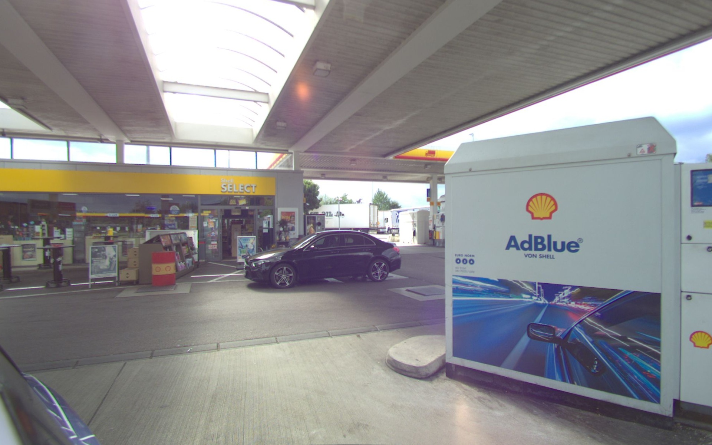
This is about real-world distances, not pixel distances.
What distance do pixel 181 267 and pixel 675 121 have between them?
1228 cm

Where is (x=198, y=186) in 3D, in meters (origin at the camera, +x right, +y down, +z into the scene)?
(-6.48, -1.42, 15.72)

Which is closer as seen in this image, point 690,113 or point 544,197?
point 690,113

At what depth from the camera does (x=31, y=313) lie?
7.05 meters

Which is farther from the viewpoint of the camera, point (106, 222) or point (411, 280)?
point (106, 222)

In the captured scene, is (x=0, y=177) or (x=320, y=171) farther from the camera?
(x=320, y=171)

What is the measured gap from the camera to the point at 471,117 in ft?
11.6

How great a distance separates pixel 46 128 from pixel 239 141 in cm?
659

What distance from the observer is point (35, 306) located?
309 inches

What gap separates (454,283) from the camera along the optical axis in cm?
1002

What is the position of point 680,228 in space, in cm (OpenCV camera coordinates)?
(233, 5, 261)

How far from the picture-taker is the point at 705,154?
8.43ft

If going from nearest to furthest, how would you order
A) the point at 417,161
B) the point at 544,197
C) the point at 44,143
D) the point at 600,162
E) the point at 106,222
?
1. the point at 600,162
2. the point at 544,197
3. the point at 44,143
4. the point at 417,161
5. the point at 106,222

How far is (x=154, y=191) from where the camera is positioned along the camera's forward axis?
15162 millimetres

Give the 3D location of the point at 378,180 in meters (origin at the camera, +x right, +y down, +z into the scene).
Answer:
(2.26, -3.20, 29.83)

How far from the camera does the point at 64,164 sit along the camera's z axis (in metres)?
14.1

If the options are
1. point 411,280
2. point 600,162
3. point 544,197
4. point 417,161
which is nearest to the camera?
point 600,162

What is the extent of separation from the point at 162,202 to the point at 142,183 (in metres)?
7.66

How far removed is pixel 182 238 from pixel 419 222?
18.2 m

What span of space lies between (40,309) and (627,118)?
31.9 ft

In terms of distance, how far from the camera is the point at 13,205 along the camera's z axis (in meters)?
17.4

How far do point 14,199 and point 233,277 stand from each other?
1044 cm

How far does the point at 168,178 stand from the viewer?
15320 mm
